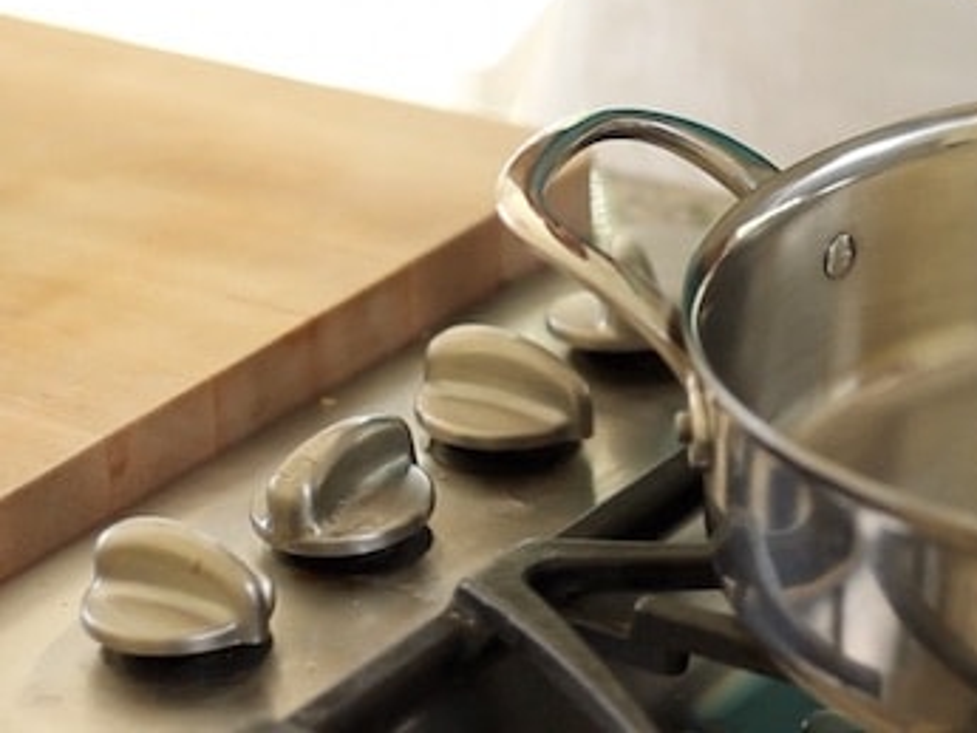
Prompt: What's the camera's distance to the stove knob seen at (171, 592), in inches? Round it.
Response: 38 inches.

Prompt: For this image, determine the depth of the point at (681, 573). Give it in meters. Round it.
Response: 0.99 meters.

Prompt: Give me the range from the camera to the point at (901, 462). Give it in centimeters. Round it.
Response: 105 centimeters.

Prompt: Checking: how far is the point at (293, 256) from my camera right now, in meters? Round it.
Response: 1.17 meters.

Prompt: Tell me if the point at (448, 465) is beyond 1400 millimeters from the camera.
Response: Nope.

